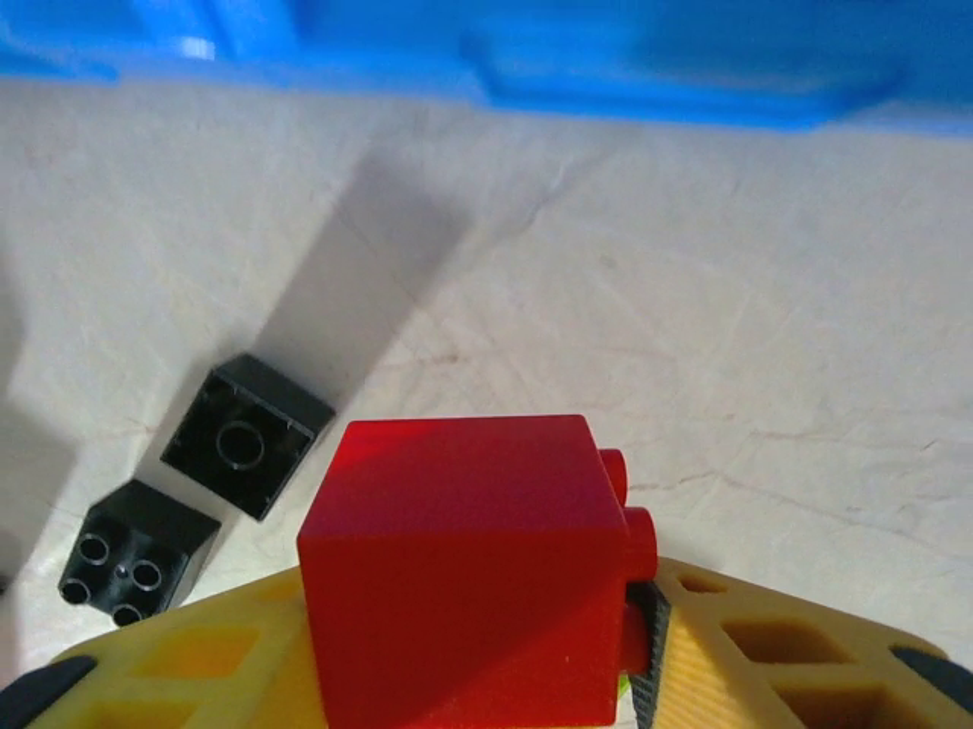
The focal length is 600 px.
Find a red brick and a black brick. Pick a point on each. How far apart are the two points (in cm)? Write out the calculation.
Red brick: at (464, 562), depth ≈ 7.0 cm
Black brick: at (244, 433), depth ≈ 15.5 cm
Offset across the image ≈ 6.0 cm
Depth offset = 15.5 - 7.0 = 8.5 cm
Straight-line distance = √(offset across the image² + depth offset²) = √(6.0² + 8.5²) = 10.4 cm
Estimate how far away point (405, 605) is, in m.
0.07
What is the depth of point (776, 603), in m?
0.07
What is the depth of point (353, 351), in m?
0.17
